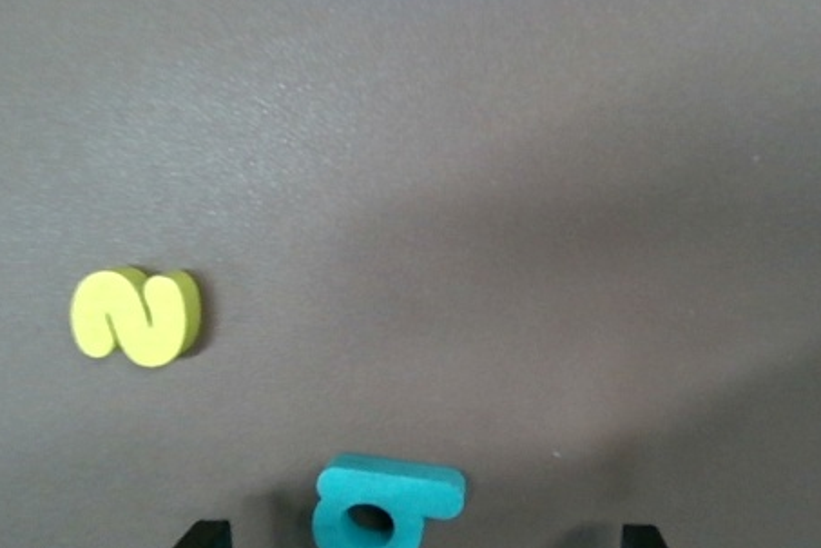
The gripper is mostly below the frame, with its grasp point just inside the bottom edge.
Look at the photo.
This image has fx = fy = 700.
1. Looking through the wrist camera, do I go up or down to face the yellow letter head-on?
up
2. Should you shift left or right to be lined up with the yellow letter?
left
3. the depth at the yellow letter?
~147 millimetres
